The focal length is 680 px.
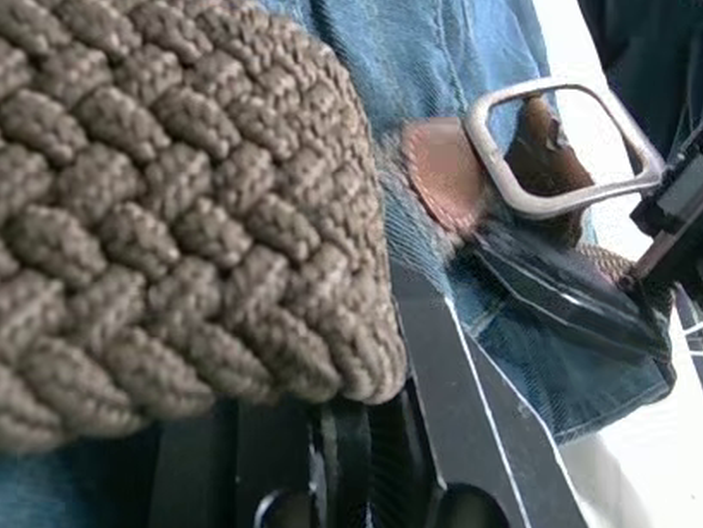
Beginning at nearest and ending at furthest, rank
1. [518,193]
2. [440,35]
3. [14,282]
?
[14,282] → [518,193] → [440,35]

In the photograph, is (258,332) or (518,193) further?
(518,193)

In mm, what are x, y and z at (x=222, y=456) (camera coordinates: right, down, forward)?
(-12, 18, 63)

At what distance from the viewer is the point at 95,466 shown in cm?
7.5

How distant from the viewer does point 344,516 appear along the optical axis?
67 millimetres

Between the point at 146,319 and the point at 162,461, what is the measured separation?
1.7 cm

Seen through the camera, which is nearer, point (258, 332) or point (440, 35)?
point (258, 332)

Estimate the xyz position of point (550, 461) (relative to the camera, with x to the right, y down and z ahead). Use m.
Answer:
(0.018, 0.018, 0.065)

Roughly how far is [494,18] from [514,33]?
28 mm

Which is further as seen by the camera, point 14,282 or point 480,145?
point 480,145

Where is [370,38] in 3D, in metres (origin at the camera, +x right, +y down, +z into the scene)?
(0.005, -0.059, 0.179)

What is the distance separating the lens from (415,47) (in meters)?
0.20

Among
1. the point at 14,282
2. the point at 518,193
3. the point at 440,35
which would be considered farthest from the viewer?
the point at 440,35

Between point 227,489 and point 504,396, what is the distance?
0.093 feet

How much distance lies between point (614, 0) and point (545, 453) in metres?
0.96

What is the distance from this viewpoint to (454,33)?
0.24m

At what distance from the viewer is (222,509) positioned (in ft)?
0.19

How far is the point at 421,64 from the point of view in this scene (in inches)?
7.87

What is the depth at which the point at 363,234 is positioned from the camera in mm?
63

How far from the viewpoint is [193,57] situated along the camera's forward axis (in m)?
0.06

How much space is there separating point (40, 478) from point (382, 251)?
4.4 centimetres

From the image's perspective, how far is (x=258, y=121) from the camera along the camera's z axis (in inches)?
2.37
